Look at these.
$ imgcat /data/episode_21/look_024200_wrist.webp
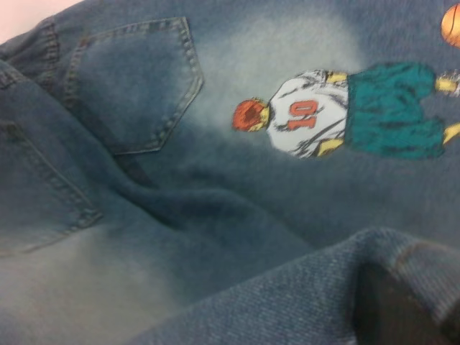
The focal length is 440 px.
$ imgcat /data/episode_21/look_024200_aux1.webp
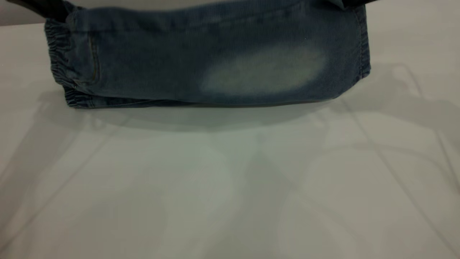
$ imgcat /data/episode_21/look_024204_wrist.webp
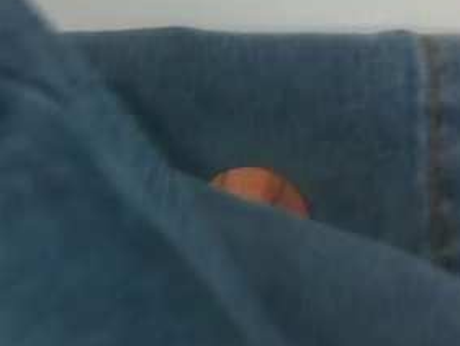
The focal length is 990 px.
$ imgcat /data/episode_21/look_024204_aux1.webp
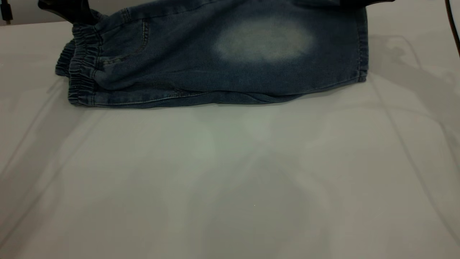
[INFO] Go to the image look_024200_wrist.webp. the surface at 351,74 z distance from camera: 0.32 m
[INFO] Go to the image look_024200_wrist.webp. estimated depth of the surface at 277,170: 0.32 m
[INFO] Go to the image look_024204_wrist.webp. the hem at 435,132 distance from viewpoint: 0.26 m
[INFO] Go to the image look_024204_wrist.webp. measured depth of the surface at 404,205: 0.26 m
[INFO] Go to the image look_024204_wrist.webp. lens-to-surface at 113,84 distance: 0.27 m
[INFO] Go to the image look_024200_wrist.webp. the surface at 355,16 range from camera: 0.33 m
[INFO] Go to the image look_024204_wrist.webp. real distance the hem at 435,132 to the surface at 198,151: 0.06 m
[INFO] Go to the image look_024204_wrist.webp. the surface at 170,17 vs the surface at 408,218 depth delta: 0.04 m
